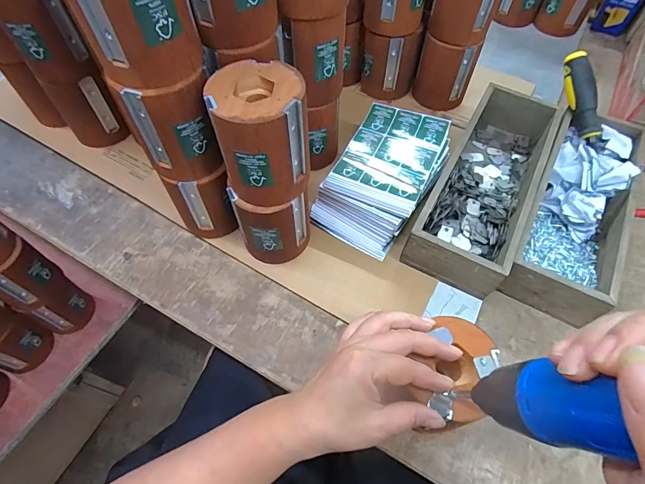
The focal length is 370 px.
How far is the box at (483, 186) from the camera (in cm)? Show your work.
Opposite edges: (530, 96), (444, 282)
Real span ≈ 25.3 cm
Span in pixels = √((530 - 444)² + (282 - 96)²) = 205 px
Depth = focal length × real span / span in pixels = 370 × 25.3 / 205 = 45.7 cm
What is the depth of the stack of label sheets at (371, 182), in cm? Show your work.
Opposite edges: (425, 114), (342, 241)
Real span ≈ 18.9 cm
Span in pixels = √((425 - 342)² + (241 - 114)²) = 152 px
Depth = focal length × real span / span in pixels = 370 × 18.9 / 152 = 46.0 cm
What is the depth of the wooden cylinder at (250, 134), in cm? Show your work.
Opposite edges: (255, 60), (255, 206)
Real span ≈ 12.9 cm
Span in pixels = 206 - 60 = 146 px
Depth = focal length × real span / span in pixels = 370 × 12.9 / 146 = 32.7 cm
